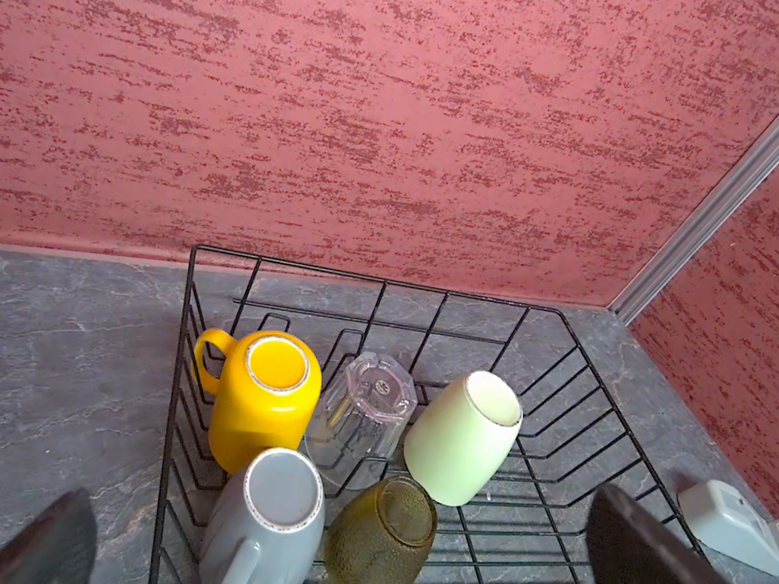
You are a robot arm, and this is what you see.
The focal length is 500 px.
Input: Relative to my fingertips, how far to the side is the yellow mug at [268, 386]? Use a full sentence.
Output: Relative to the jaws, the side-to-side position of the yellow mug at [268, 386] is 2.1 in to the left.
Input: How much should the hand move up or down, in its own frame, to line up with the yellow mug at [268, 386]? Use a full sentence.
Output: The TCP, moving up or down in the tool frame to center on the yellow mug at [268, 386], needs to go 7.1 in down.
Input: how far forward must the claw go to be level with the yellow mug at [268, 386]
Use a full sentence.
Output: The approach depth from the fingertips to the yellow mug at [268, 386] is about 8.8 in.
